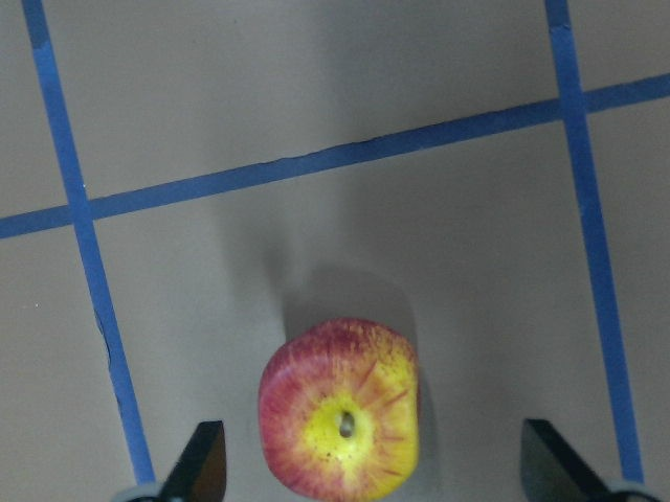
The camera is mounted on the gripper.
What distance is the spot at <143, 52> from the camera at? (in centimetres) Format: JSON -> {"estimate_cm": 22.9}
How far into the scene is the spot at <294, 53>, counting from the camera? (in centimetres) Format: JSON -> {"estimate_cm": 22.5}
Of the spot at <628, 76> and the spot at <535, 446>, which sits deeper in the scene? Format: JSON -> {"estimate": "spot at <628, 76>"}
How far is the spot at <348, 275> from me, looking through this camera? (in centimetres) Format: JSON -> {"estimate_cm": 23.3}
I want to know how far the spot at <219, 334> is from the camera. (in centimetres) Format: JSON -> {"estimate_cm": 24.0}
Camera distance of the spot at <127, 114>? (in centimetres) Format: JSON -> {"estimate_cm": 23.2}
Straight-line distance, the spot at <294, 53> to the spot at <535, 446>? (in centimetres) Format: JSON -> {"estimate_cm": 18.7}
